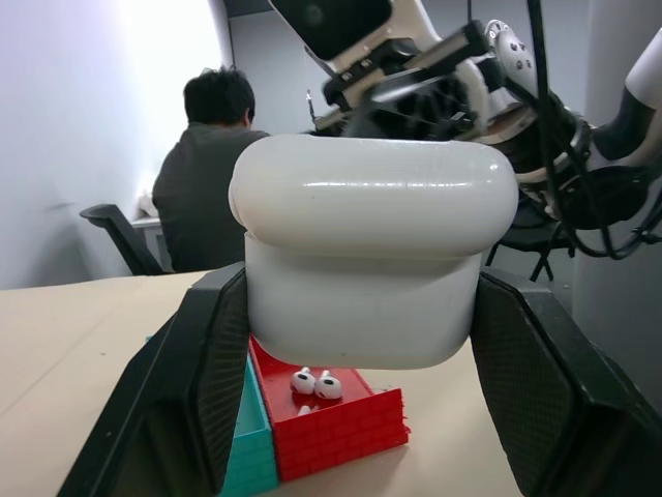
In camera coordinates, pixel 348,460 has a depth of twenty-three centimetres.
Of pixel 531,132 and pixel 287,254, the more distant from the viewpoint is pixel 531,132.
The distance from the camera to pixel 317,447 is twenty-two centimetres.
